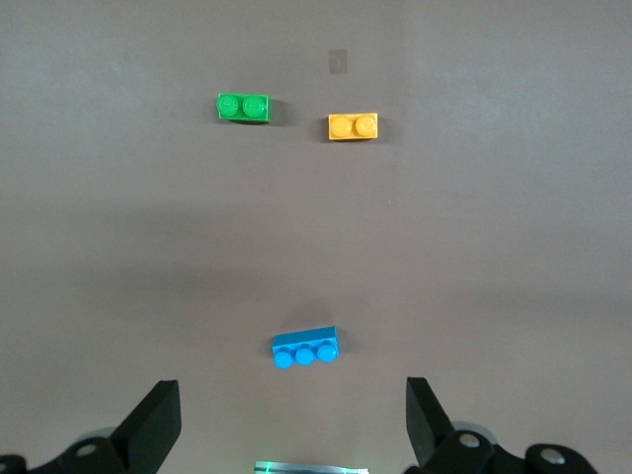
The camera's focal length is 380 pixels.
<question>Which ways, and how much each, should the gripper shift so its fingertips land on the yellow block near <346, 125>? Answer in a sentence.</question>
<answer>The displacement from the fingertips to the yellow block near <346, 125> in the end-effector frame is 1.7 in to the right, 7.0 in up and 12.9 in forward.</answer>
